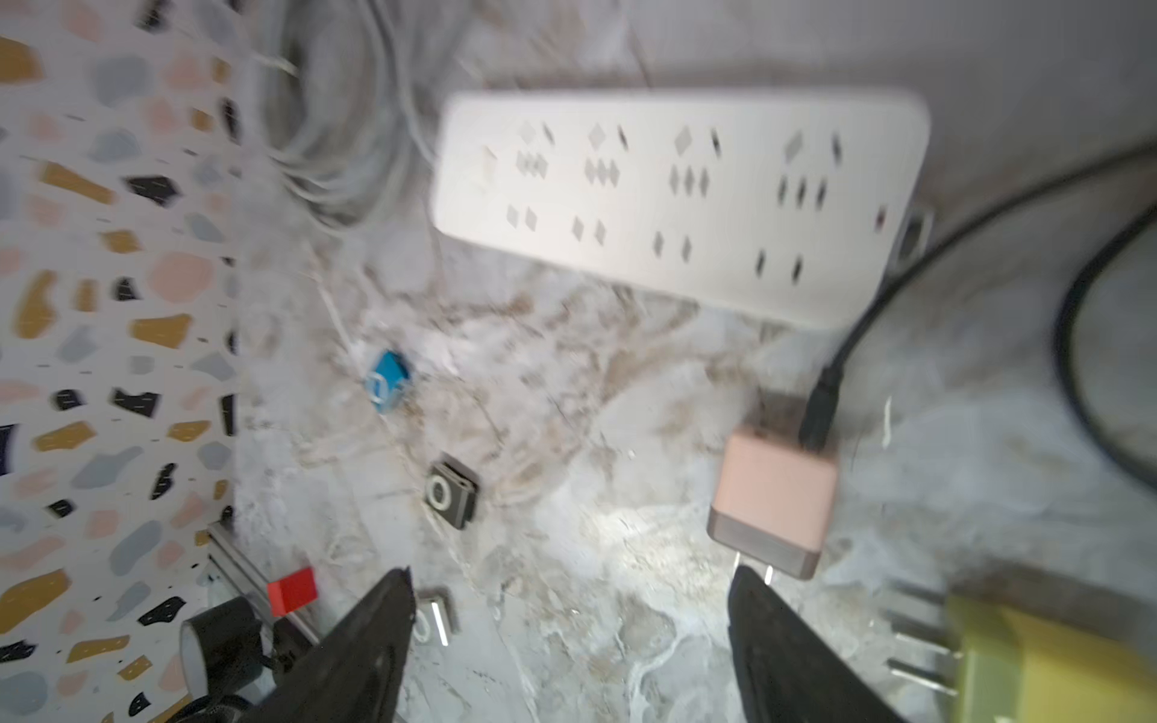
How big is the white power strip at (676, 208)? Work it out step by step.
True size ≈ 23.3 cm
Edge pixels: (432, 206), (905, 210)
Apparent size = √((905 - 432)² + (210 - 206)²) = 473 px
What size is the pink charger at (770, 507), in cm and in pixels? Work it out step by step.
True size ≈ 4.5 cm
Edge pixels: (755, 559), (790, 443)
Apparent size = √((790 - 755)² + (559 - 443)²) = 121 px
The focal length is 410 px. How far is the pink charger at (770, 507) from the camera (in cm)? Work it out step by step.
Depth = focal length · true size / apparent size = 410 · 4.5 / 121 = 15.2 cm
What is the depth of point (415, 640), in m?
0.32
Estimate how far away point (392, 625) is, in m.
0.09
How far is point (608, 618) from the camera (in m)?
0.23
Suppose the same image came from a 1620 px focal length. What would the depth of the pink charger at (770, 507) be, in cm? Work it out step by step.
Depth = focal length · true size / apparent size = 1620 · 4.5 / 121 = 60.2 cm
